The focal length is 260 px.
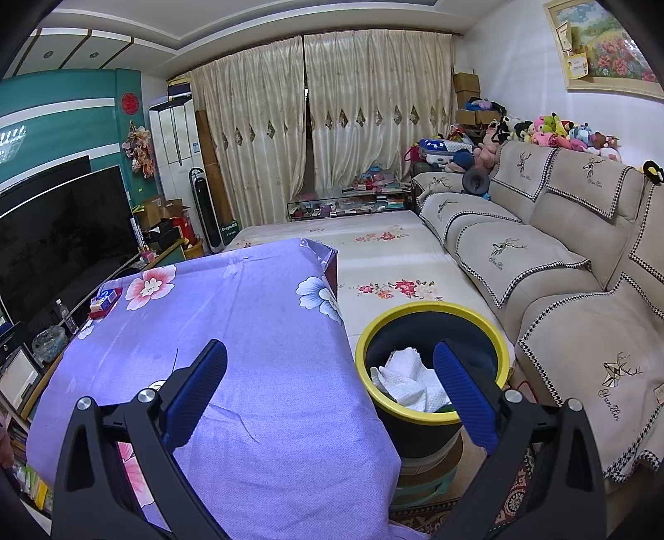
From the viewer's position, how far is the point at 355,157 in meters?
2.661

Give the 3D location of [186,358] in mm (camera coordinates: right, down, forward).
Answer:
(-208, 126, 313)

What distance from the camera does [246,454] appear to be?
19.2 centimetres

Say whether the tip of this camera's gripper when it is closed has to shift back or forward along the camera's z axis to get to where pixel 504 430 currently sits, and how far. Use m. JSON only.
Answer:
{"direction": "back", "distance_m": 0.079}

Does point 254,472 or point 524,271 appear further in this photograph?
point 524,271

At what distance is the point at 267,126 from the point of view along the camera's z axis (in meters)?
2.461

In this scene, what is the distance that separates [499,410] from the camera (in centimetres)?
5.9

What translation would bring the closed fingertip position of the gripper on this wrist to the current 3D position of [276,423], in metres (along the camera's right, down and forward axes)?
(-0.056, 0.119, 0.095)

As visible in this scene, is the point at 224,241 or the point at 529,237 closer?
the point at 529,237

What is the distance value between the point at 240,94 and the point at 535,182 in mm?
2966

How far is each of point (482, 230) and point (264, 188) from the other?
239.2 cm

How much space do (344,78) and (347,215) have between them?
1563mm

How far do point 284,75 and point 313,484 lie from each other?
3.106 m

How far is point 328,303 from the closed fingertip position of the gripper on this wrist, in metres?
0.271

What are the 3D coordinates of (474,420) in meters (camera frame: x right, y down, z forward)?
(0.050, 0.051, 0.067)

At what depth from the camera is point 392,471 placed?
0.176 meters

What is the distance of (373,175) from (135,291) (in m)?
2.652

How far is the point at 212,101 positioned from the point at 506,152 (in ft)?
10.109

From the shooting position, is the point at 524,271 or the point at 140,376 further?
the point at 524,271

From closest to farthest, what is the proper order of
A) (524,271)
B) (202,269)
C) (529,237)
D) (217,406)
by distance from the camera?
(217,406), (202,269), (524,271), (529,237)

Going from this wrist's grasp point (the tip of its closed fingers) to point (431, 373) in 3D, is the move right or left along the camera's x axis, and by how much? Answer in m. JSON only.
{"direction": "right", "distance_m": 0.170}

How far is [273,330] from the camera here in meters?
0.356

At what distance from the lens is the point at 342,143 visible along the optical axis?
2.595m

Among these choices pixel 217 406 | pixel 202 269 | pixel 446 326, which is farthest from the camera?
pixel 202 269

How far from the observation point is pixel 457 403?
80 millimetres

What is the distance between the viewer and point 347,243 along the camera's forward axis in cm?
192.1

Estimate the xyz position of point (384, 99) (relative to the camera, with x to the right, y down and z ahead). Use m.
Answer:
(0.590, -1.858, 2.255)
